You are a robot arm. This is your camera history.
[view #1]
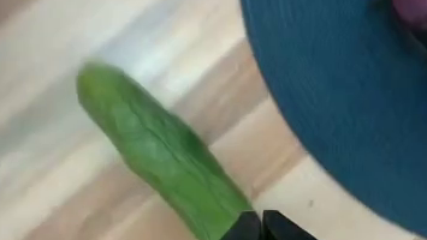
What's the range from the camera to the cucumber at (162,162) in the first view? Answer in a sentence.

In camera coordinates, the cucumber at (162,162) in the first view has a depth of 20.5 cm.

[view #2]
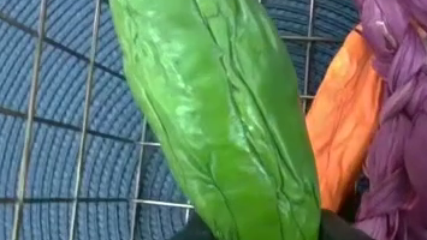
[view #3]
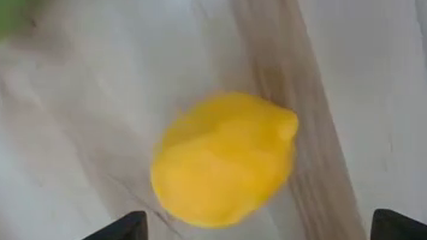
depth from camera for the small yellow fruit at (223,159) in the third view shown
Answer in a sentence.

The small yellow fruit at (223,159) in the third view shown has a depth from the camera of 14.9 cm.

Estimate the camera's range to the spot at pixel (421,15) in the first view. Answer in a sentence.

The distance between the camera and the spot at pixel (421,15) in the first view comes out to 22.6 cm.

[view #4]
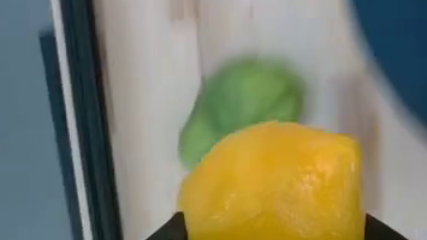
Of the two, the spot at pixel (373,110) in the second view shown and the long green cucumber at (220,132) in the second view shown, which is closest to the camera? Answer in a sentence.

Measured from the camera, the closer of the spot at pixel (373,110) in the second view shown and the long green cucumber at (220,132) in the second view shown is the long green cucumber at (220,132) in the second view shown.

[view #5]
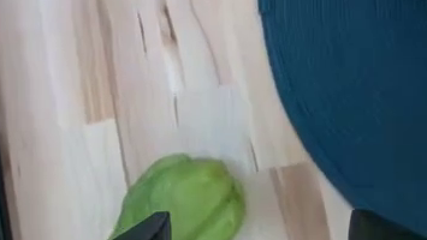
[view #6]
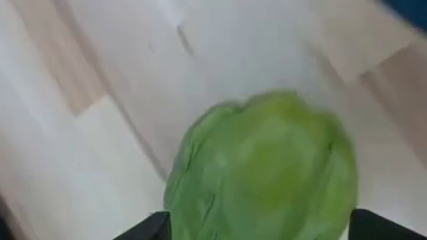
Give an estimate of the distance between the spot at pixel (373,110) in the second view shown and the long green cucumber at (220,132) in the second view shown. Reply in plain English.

Straight-line distance, the spot at pixel (373,110) in the second view shown to the long green cucumber at (220,132) in the second view shown: 8.2 cm.

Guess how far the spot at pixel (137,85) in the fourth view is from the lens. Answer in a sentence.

From where the picture was taken, the spot at pixel (137,85) in the fourth view is about 34.3 cm away.

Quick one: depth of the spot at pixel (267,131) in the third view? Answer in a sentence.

The distance from the camera to the spot at pixel (267,131) in the third view is 15.0 cm.

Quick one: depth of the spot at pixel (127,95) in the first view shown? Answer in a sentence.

The photo places the spot at pixel (127,95) in the first view shown at a depth of 20.9 cm.

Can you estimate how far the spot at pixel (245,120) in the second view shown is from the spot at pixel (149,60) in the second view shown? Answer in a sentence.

Going straight from the spot at pixel (149,60) in the second view shown to the spot at pixel (245,120) in the second view shown covers 2.4 cm.

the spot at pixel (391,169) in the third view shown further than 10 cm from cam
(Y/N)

Y

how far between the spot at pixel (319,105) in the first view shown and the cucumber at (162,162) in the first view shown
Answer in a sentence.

Between the spot at pixel (319,105) in the first view shown and the cucumber at (162,162) in the first view shown, the distance is 10.6 cm.

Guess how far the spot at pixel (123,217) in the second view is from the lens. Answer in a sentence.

The distance from the camera to the spot at pixel (123,217) in the second view is 19.0 cm.

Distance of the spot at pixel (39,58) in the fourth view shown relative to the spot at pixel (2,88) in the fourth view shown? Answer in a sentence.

A straight line from the spot at pixel (2,88) in the fourth view shown to the spot at pixel (39,58) in the fourth view shown would be 22.2 cm long.

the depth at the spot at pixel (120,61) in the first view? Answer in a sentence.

Seen from the camera, the spot at pixel (120,61) in the first view lies at a depth of 24.2 cm.

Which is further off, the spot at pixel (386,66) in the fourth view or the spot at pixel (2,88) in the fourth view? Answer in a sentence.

Of the spot at pixel (386,66) in the fourth view and the spot at pixel (2,88) in the fourth view, the one sitting further away is the spot at pixel (2,88) in the fourth view.

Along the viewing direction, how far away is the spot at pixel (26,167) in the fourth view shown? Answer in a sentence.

From where the picture was taken, the spot at pixel (26,167) in the fourth view shown is about 154.3 cm away.

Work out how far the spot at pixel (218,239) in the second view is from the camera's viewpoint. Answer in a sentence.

Seen from the camera, the spot at pixel (218,239) in the second view lies at a depth of 8.6 cm.

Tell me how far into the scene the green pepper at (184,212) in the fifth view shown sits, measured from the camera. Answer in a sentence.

The z-distance from the camera to the green pepper at (184,212) in the fifth view shown is 20.9 cm.

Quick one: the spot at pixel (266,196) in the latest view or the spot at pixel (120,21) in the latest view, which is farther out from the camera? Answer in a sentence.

Given the spot at pixel (120,21) in the latest view and the spot at pixel (266,196) in the latest view, the farther one from the lens is the spot at pixel (120,21) in the latest view.

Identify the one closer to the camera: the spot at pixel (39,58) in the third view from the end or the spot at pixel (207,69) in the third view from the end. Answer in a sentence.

Between the spot at pixel (39,58) in the third view from the end and the spot at pixel (207,69) in the third view from the end, the one more in the foreground is the spot at pixel (207,69) in the third view from the end.

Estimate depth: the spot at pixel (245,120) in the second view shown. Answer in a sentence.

Seen from the camera, the spot at pixel (245,120) in the second view shown lies at a depth of 8.2 cm.

